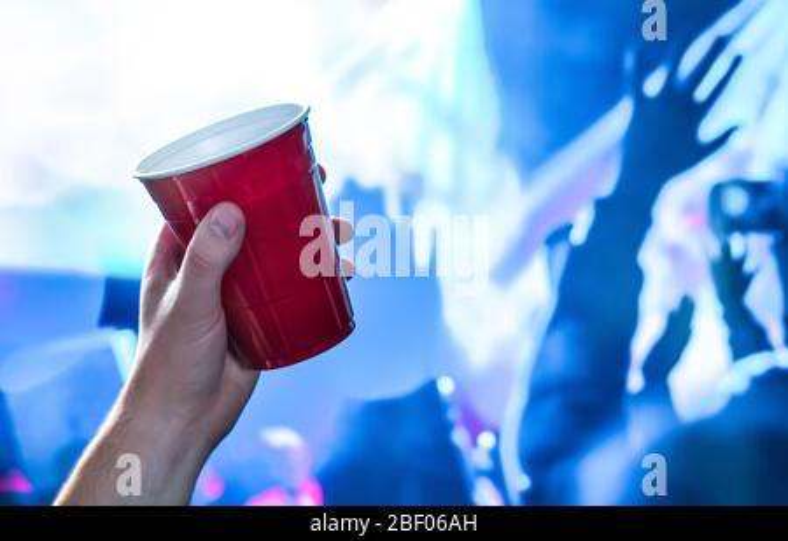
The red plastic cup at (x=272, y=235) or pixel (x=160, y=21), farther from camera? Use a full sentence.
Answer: Looking at the red plastic cup at (x=272, y=235) and pixel (x=160, y=21), the one further back is pixel (x=160, y=21).
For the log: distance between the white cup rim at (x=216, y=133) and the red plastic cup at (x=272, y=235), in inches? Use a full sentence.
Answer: The actual distance between the white cup rim at (x=216, y=133) and the red plastic cup at (x=272, y=235) is close to 2.8 in.
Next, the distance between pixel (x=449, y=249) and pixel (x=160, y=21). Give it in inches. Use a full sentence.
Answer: The distance separating pixel (x=449, y=249) and pixel (x=160, y=21) is roughly 9.5 in.
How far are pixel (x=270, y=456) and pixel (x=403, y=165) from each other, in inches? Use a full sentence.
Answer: Taking depth into account, pixel (x=270, y=456) and pixel (x=403, y=165) are 8.3 in apart.
